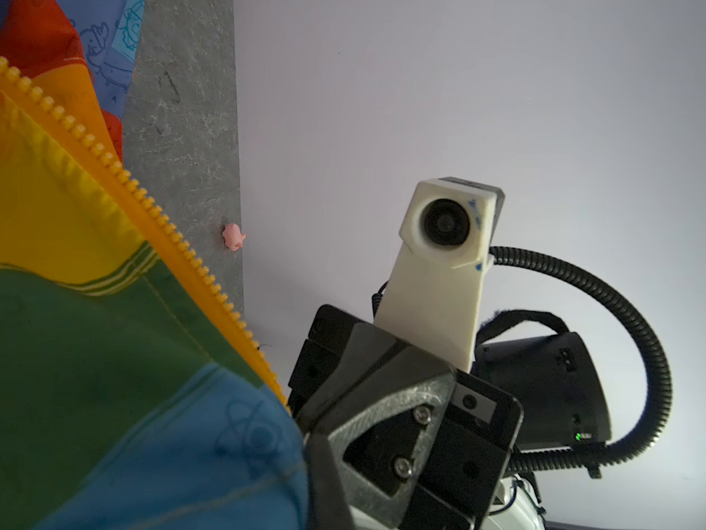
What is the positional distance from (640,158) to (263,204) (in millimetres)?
649

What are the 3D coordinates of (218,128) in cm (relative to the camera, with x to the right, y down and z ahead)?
(-22.4, -21.1, 58.4)

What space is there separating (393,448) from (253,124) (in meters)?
0.680

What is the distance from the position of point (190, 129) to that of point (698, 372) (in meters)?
0.893

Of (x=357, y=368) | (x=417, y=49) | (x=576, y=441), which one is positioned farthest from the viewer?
(x=417, y=49)

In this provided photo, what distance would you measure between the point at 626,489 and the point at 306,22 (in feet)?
3.191

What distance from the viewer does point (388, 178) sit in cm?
72.1

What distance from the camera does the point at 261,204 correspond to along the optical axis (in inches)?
28.42

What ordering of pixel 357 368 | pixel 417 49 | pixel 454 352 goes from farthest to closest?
1. pixel 417 49
2. pixel 454 352
3. pixel 357 368

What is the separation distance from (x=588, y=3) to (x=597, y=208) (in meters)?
0.319

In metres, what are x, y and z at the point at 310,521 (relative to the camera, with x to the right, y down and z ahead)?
(-0.008, 0.043, 0.069)

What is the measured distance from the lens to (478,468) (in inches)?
6.19

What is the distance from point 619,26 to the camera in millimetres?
683

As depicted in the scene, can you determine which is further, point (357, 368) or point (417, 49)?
point (417, 49)

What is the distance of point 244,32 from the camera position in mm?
693

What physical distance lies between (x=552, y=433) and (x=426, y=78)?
0.632 metres

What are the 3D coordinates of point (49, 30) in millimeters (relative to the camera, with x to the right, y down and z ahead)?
(-197, -143, 209)

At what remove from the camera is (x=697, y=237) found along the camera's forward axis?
714 mm

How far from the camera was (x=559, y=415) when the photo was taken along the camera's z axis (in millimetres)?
208

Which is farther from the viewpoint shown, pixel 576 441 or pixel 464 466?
pixel 576 441

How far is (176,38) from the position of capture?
45.0cm

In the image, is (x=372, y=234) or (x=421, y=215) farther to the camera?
(x=372, y=234)

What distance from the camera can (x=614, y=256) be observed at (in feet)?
2.372
